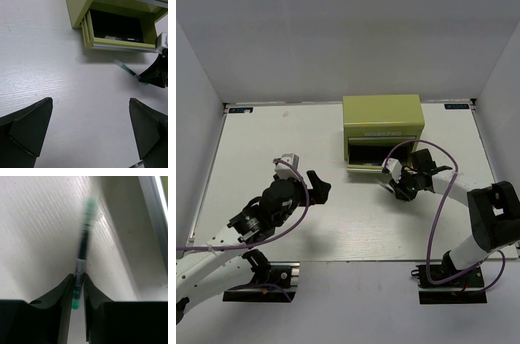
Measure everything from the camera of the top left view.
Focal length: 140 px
Left or right of the gripper: the drawer at pixel 115,31? right
How much does the wrist need to advance for the fingertips to be even with the drawer at pixel 115,31, in centimetres? 31.8
